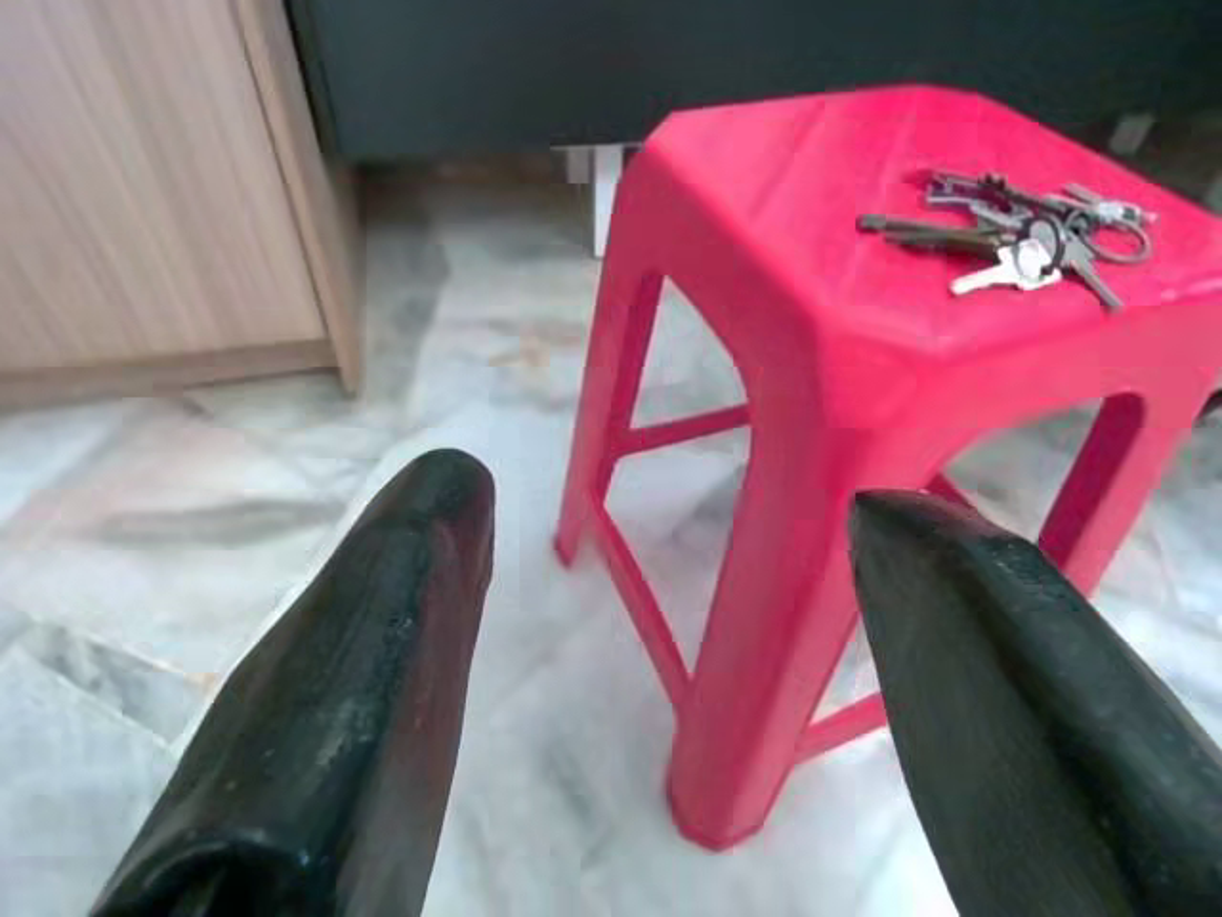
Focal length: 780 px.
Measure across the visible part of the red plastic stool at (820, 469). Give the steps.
True size ≈ 51.0 cm
Opposite edges: (672, 757), (1007, 109)
Apparent size = √((1007 − 672)² + (757 − 109)²) = 729 px
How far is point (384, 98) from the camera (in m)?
0.869
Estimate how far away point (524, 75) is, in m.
0.884
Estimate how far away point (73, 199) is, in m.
0.715
